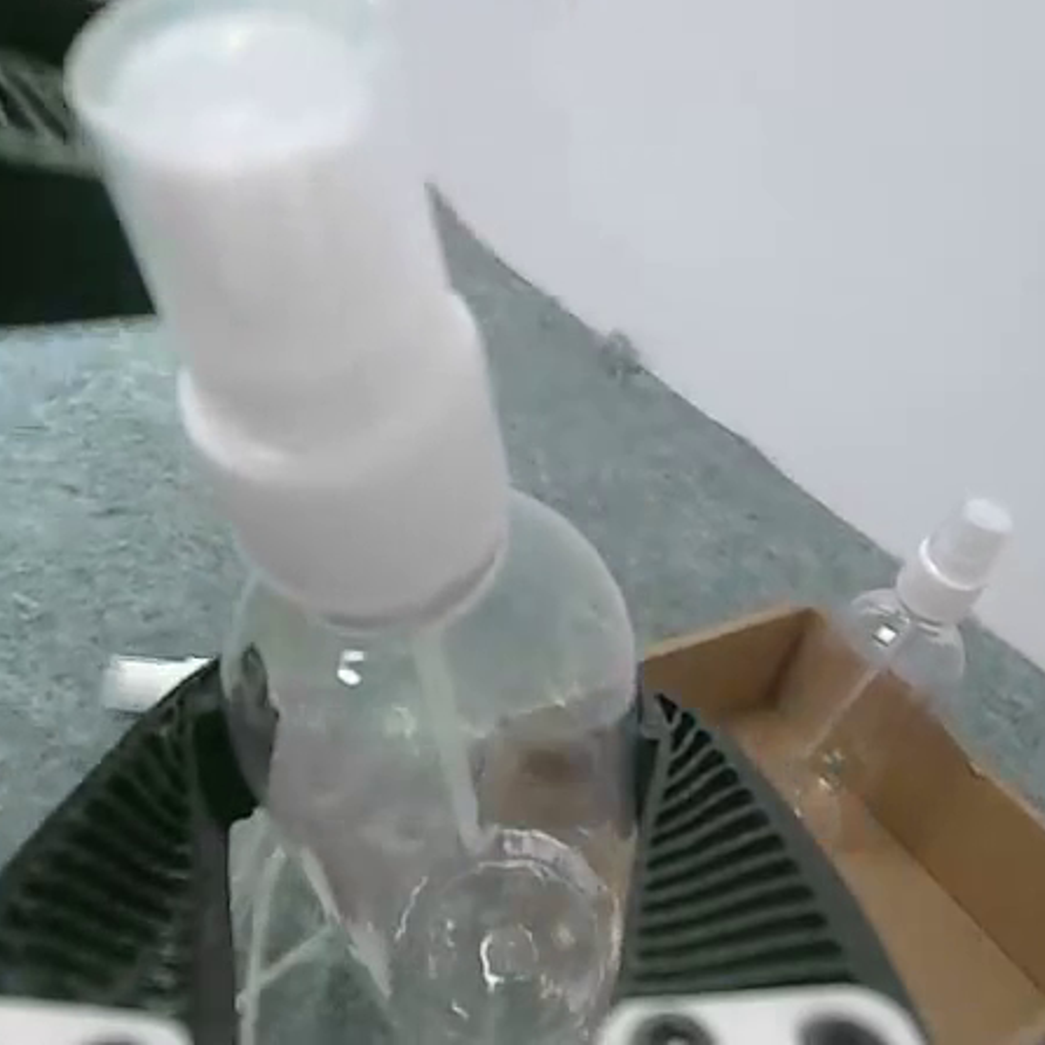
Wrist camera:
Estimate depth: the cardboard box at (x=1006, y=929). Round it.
The camera is 36 centimeters from the cardboard box at (x=1006, y=929).
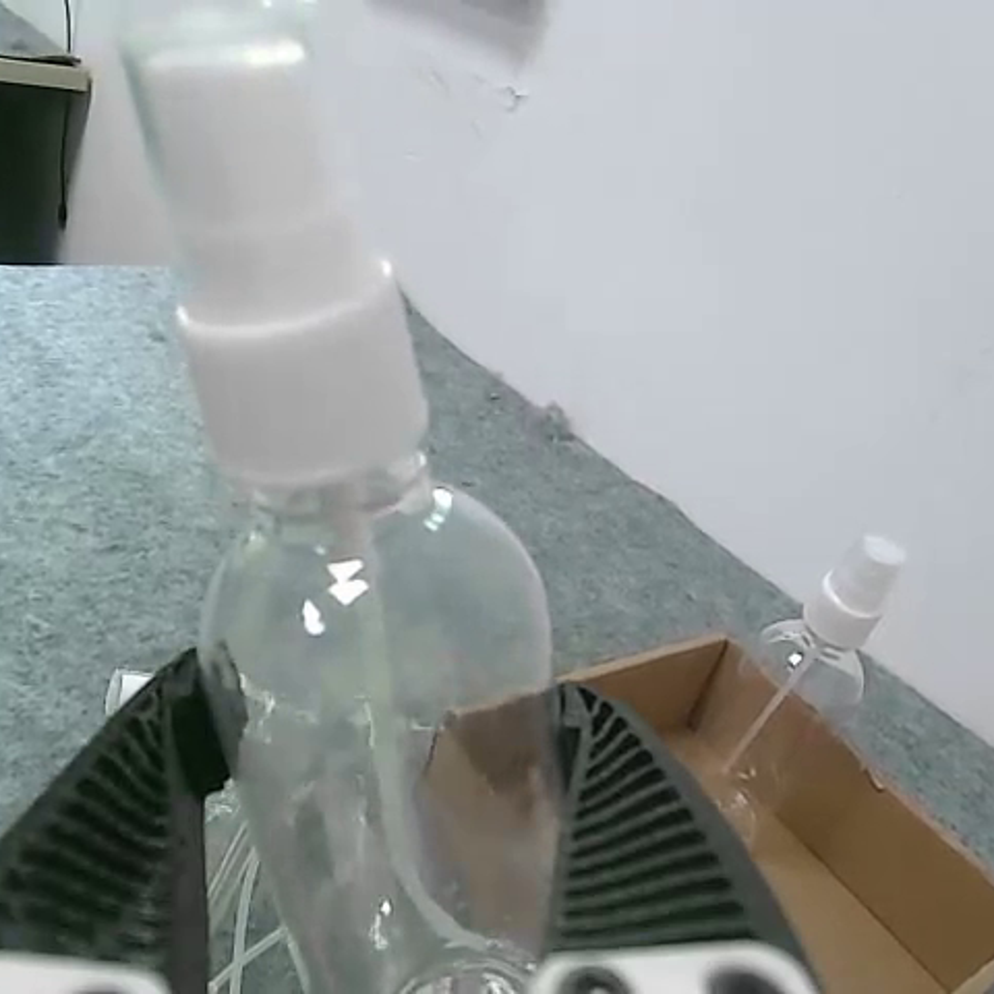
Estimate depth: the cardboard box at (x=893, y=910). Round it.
The camera is 35 centimeters from the cardboard box at (x=893, y=910).
